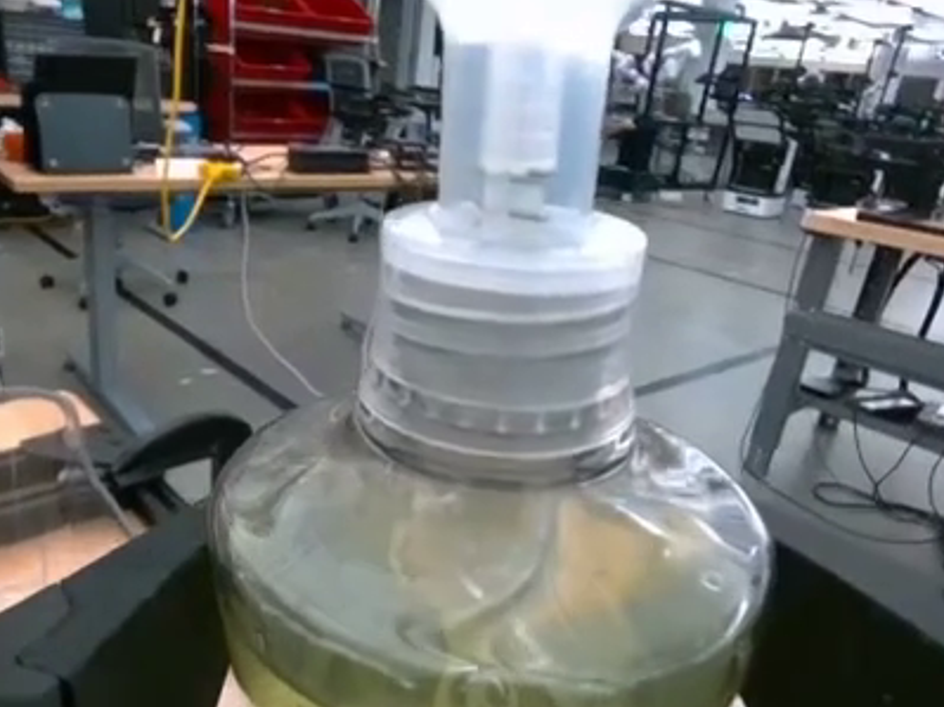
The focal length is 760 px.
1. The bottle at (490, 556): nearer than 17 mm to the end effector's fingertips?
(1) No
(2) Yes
1
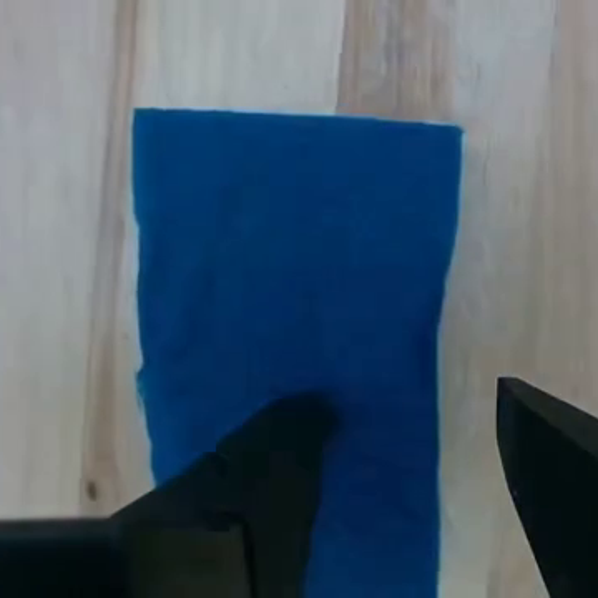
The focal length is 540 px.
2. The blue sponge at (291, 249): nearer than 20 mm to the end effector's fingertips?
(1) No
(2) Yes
1
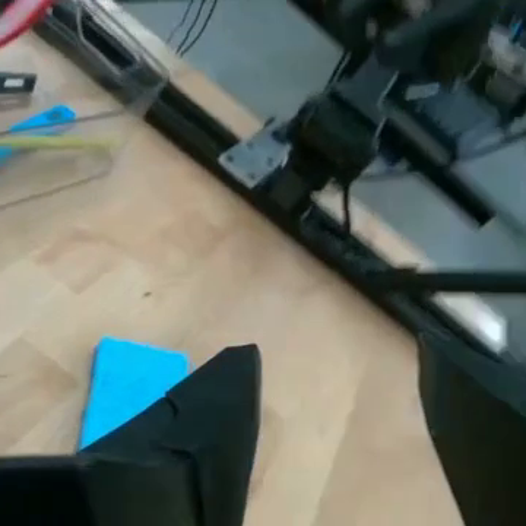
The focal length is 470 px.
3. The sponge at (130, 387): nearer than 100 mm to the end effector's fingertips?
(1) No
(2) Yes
1
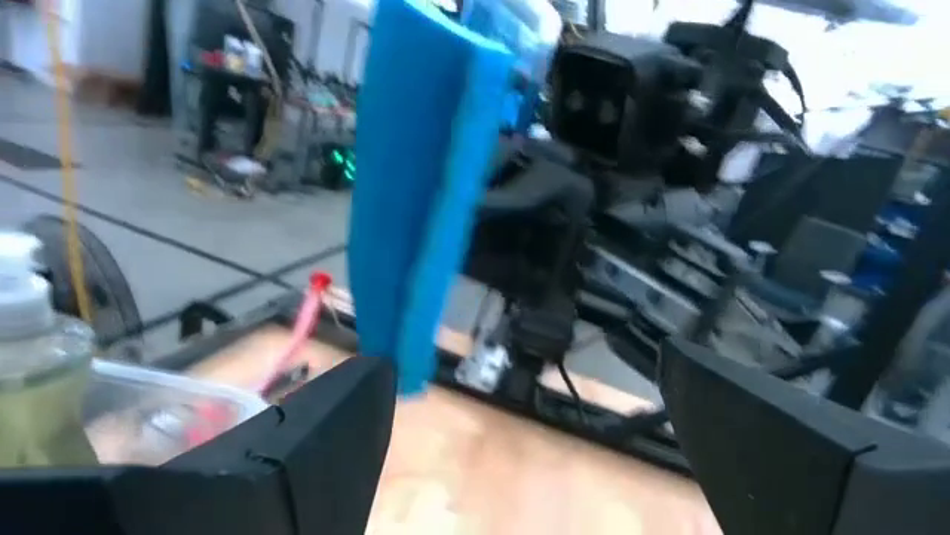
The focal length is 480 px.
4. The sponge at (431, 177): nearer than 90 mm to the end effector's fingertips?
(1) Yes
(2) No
1
